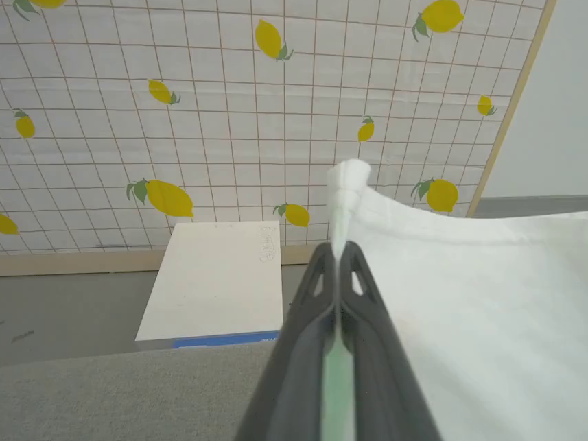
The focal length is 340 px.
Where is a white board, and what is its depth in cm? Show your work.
Pixel: (215, 295)
Endpoints: (154, 282), (280, 277)
Apparent size = √((280 - 154)² + (282 - 277)²) = 126 px
True size ≈ 21.8 cm
Depth = focal length × true size / apparent size = 340 × 21.8 / 126 = 58.8 cm
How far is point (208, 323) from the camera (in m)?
0.531
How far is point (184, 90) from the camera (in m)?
0.553
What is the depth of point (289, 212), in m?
0.736
